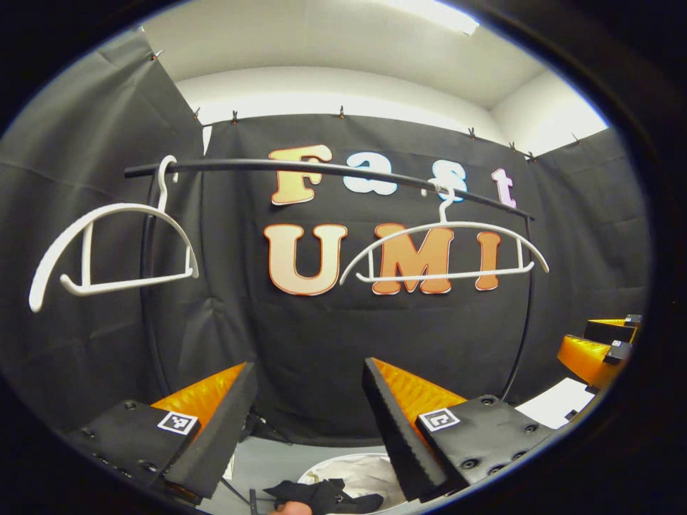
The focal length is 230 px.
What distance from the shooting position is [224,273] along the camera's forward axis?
865 millimetres

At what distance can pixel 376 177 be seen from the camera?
1.137 feet

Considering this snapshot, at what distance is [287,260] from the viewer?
2.991 ft

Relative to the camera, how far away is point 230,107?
0.940m

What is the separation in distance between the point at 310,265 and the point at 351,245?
7.73 inches

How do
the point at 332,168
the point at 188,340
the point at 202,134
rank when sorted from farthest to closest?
the point at 202,134 → the point at 188,340 → the point at 332,168

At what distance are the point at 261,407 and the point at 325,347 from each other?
1.796 feet

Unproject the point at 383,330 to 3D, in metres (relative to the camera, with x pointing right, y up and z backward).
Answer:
(0.184, -0.355, -0.941)

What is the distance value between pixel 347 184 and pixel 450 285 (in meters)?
0.682

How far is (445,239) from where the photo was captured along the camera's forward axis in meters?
0.970

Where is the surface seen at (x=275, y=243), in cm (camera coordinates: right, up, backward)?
(-28.0, 6.6, -90.8)

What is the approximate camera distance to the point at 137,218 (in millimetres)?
450

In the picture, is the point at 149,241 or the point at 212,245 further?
the point at 212,245

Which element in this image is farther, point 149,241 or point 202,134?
point 202,134

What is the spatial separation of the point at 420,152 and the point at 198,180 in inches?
42.54

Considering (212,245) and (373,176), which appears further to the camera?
(212,245)

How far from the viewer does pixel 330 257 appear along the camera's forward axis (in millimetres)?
929

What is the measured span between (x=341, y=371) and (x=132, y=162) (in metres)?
1.206

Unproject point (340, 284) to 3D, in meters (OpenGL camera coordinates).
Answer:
(-0.008, -0.112, -0.837)

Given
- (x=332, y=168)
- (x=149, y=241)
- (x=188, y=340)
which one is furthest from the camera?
(x=188, y=340)

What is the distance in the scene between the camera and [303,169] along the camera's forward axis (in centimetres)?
31.1

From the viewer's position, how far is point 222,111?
92.3 cm

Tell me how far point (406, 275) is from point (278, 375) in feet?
2.557
